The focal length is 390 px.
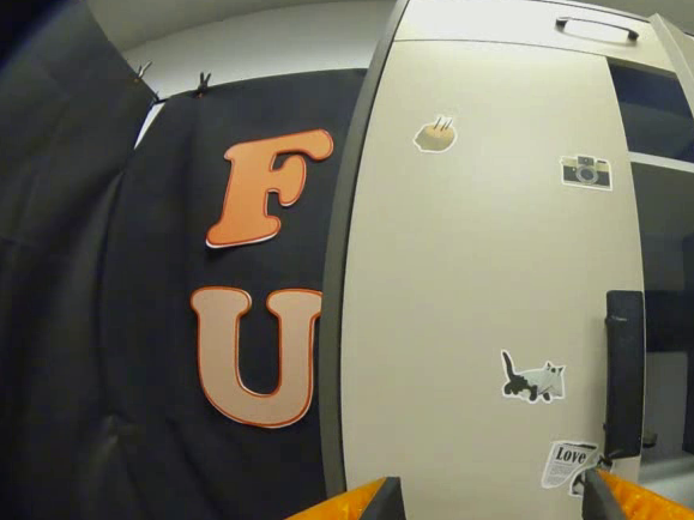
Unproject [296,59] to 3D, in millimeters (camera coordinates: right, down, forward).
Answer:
(-246, -781, 1177)

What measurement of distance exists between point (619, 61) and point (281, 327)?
754mm

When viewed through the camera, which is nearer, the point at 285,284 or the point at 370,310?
the point at 370,310

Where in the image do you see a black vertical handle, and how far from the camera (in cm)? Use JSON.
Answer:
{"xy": [625, 372], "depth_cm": 19.9}

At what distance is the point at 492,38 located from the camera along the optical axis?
0.372m

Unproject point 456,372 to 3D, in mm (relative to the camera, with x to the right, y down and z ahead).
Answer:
(80, 96, 269)

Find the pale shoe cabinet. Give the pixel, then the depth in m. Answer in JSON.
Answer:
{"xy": [492, 18], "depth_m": 0.391}

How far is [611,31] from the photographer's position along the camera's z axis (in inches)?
13.55

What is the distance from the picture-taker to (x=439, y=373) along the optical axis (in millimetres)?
273

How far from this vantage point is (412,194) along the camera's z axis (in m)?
0.320

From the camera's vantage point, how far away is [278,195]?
844 millimetres

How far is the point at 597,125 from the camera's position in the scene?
0.297 m

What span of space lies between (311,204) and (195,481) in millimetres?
792

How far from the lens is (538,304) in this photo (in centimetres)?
26.5

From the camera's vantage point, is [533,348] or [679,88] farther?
[679,88]

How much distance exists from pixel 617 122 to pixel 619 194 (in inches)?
4.00

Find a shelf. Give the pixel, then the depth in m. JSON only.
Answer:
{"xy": [671, 162], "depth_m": 0.302}

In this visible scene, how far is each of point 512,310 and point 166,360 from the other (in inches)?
32.43

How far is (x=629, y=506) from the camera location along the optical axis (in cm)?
7.4

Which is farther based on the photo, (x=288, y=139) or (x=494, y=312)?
(x=288, y=139)
